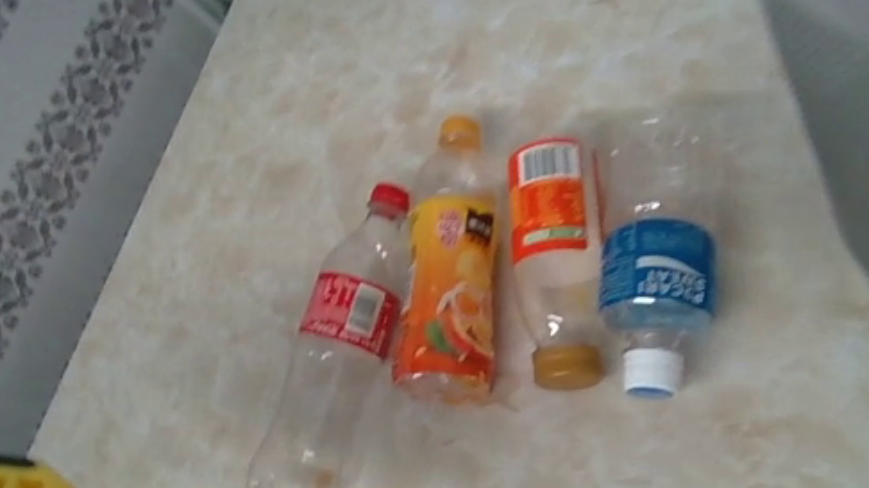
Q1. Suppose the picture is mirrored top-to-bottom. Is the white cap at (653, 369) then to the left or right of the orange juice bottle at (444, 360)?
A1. right

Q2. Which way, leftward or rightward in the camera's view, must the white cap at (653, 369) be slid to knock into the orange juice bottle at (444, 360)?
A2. leftward

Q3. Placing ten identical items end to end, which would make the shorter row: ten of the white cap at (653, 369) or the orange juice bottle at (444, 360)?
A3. the white cap

